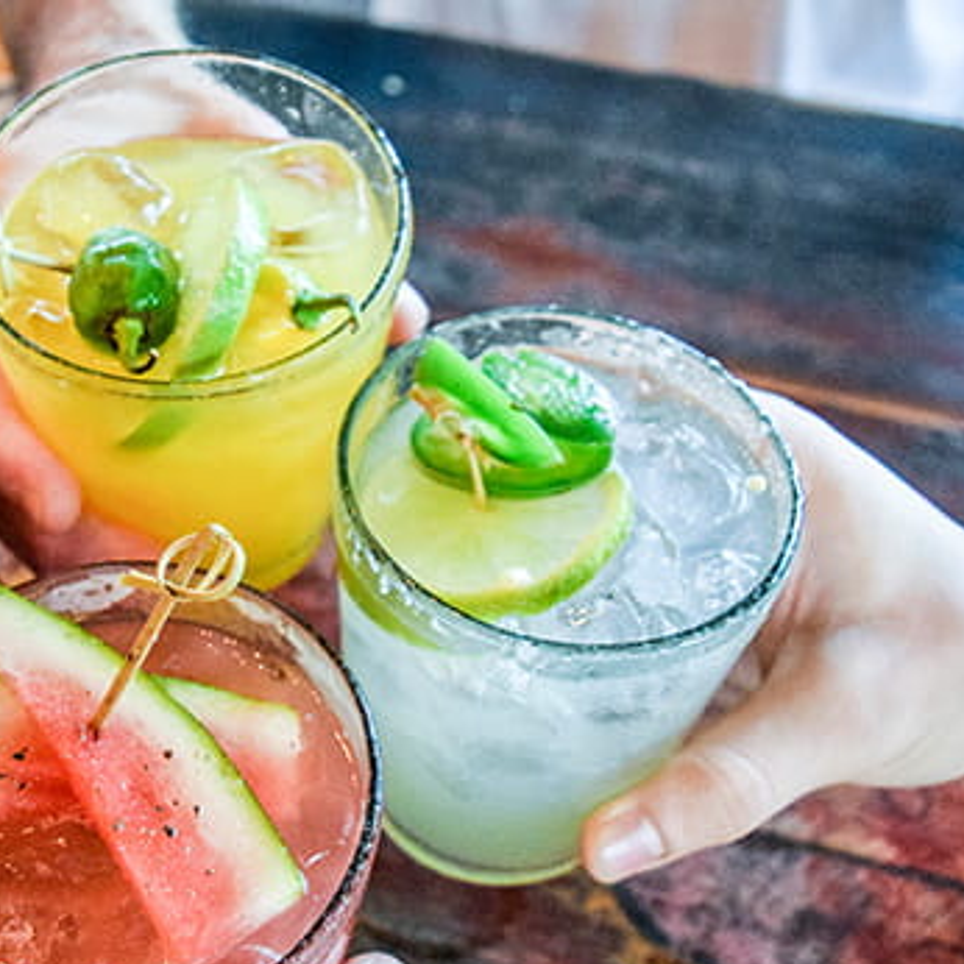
**Question:** Determine the length of the lime wedge garnish near x=494, y=536. Reply in plain English.
**Answer:** Maybe 4.4 cm.

**Question:** At what distance from the camera does the lime wedge garnish near x=494, y=536 appear? Reply in plain English.
**Answer:** About 30.9 cm from the camera.

